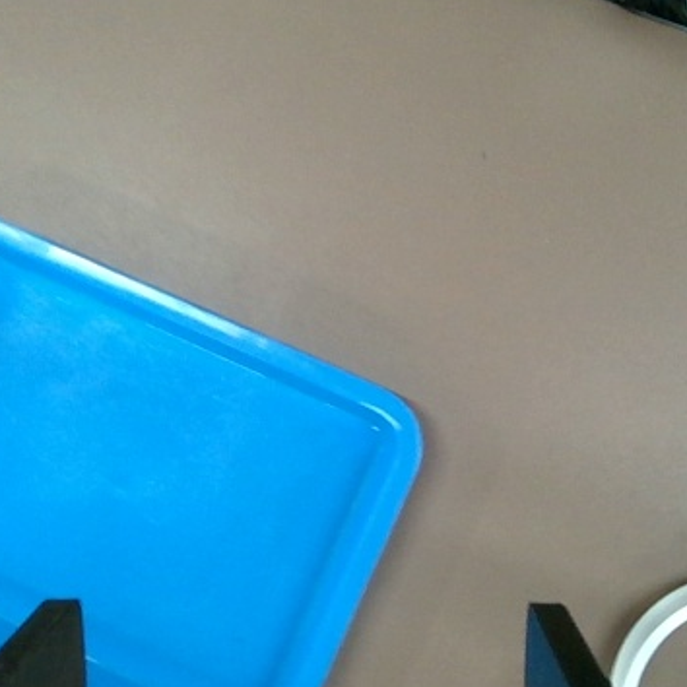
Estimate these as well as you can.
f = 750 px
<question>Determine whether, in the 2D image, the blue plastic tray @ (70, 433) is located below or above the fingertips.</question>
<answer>Above</answer>
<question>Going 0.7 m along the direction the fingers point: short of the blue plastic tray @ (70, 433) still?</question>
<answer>No</answer>
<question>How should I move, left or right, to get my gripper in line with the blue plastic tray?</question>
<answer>left</answer>
